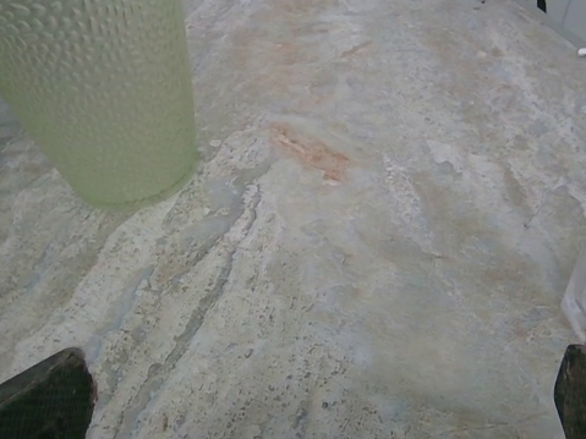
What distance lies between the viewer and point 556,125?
0.758ft

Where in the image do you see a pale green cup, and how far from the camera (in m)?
[76,39], 0.147 m

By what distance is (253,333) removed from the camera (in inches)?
6.48

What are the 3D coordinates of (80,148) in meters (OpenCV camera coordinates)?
(-0.079, -0.027, 0.180)

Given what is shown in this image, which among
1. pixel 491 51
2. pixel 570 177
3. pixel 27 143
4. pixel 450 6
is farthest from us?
pixel 450 6

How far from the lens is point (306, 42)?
0.312 meters

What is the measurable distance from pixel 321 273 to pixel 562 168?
123 mm

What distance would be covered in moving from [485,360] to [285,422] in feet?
0.214

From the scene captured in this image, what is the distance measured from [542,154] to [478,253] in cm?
7.2

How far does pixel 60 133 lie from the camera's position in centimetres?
17.5

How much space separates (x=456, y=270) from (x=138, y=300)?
4.61 inches

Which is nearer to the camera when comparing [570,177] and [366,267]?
[366,267]

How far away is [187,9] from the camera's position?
14.43 inches

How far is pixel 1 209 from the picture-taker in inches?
8.61

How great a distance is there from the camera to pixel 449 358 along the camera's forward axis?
0.152 meters

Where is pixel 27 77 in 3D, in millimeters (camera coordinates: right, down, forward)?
(-85, -46, 154)

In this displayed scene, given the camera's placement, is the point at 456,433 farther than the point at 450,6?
No

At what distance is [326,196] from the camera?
20.8 cm
